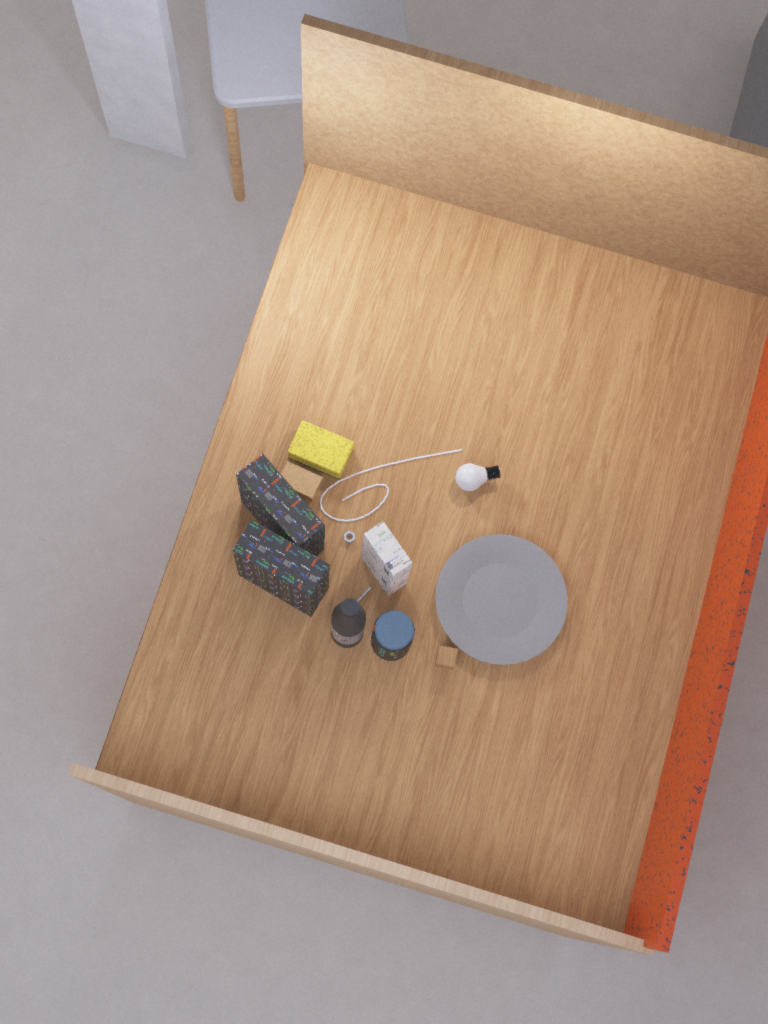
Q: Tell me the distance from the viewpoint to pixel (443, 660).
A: 2.46m
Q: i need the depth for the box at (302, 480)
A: 2.54m
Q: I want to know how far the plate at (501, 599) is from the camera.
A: 2.52m
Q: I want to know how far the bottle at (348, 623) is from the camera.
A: 2.33m
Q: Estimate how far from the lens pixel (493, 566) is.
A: 2.54m
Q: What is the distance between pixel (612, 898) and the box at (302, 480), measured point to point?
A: 0.93m
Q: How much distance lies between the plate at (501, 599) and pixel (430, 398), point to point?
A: 0.41m
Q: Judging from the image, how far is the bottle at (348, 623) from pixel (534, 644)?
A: 0.38m
